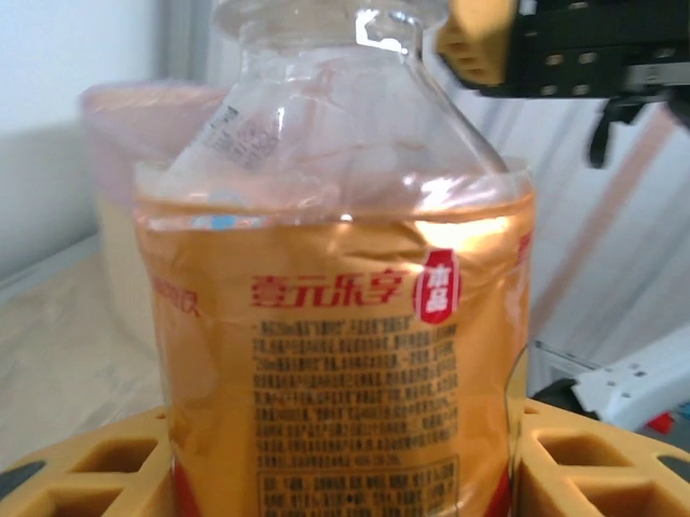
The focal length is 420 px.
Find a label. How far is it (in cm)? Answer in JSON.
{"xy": [343, 368], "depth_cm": 4.8}
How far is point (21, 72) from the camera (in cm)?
58.4
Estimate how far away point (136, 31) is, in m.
0.732
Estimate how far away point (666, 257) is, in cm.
66.9
